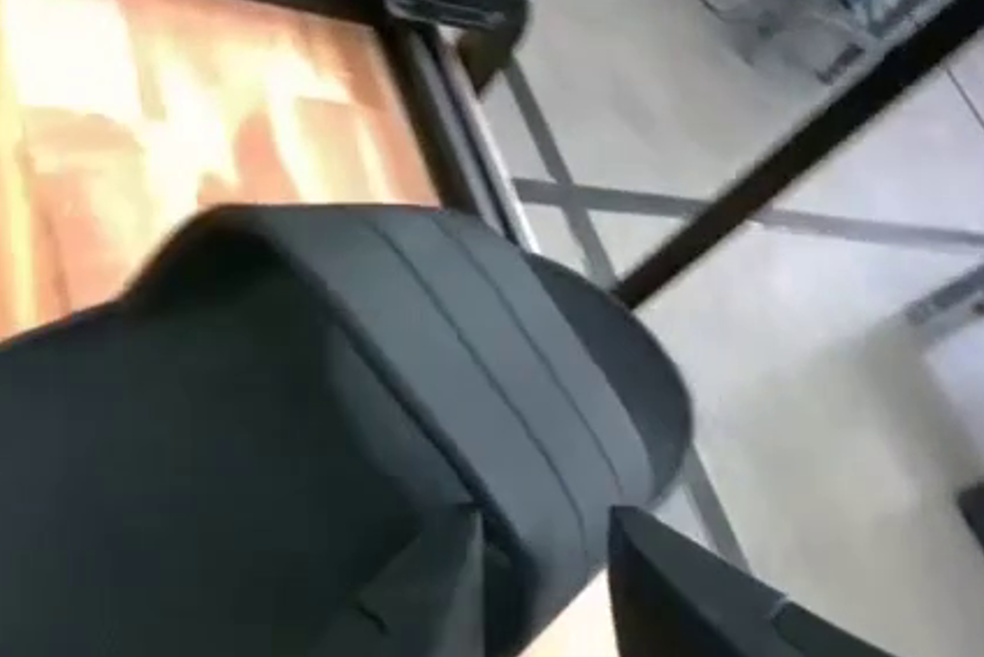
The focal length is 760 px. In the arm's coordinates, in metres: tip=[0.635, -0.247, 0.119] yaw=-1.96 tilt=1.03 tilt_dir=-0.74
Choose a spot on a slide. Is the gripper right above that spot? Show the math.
Slide: pixel (530, 562)
Going straight down, the gripper lands at: (500, 574)
Error right in the picture ≈ 0.005 m
Error up in the picture ≈ 0.003 m
Picture right, in the arm's axes = (cos(yaw), sin(yaw)) = (cos(-1.96), sin(-1.96)) = (-0.379, -0.925)
Picture up, in the arm's axes = (-sin(yaw), cos(yaw)) = (0.925, -0.379)
Move = error right × picture right + error up × picture up = 0.005 × (-0.379, -0.925) + 0.003 × (0.925, -0.379) = (0.001, -0.006) m
Target = tip + move = (0.635, -0.247) + (0.001, -0.006) = (0.636, -0.253) m
Distance to move = √(0.001² + (-0.006)²) = 0.006 m
Lined up (within 0.02 m)? 0.006 < 0.02, so yes
